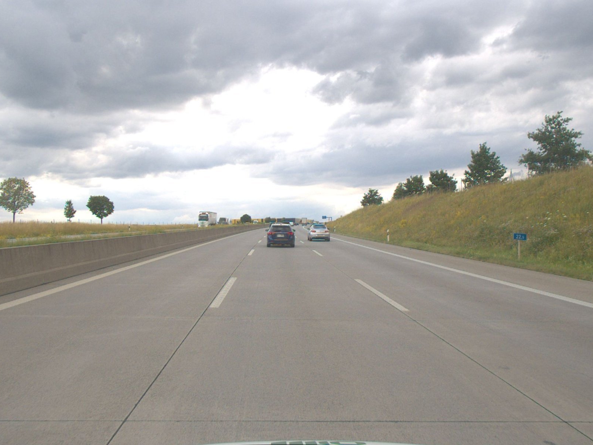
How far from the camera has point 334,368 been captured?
249 inches

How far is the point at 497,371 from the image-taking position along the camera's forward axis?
6.33m

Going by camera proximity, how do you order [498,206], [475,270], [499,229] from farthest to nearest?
[498,206], [499,229], [475,270]

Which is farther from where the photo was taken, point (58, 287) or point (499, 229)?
point (499, 229)

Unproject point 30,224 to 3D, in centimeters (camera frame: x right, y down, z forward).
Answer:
(-3238, 19, 7234)

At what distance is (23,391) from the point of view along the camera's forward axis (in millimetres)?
5164

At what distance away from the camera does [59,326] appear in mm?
8572

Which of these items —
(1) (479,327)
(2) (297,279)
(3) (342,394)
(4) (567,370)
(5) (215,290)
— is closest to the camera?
(3) (342,394)

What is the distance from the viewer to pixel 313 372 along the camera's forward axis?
19.9 feet

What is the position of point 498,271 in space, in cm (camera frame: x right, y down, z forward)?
(652, 150, 1946)

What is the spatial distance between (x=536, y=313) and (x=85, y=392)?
7817 mm

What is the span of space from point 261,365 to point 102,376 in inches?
64.0

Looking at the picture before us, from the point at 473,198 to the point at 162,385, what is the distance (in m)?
53.2

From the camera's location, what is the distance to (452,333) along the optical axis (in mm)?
8481

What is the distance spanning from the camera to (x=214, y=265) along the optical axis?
21.1 metres

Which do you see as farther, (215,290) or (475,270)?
(475,270)

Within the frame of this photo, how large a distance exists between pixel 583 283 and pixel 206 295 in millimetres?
10025

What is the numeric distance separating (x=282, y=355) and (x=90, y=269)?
1264 cm

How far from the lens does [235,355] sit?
6879 mm

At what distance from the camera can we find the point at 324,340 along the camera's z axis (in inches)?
309

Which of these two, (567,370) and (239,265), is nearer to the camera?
(567,370)

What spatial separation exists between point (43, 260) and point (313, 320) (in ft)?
27.3

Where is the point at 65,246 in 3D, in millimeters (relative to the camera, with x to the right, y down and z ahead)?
(-6285, 620, 16182)
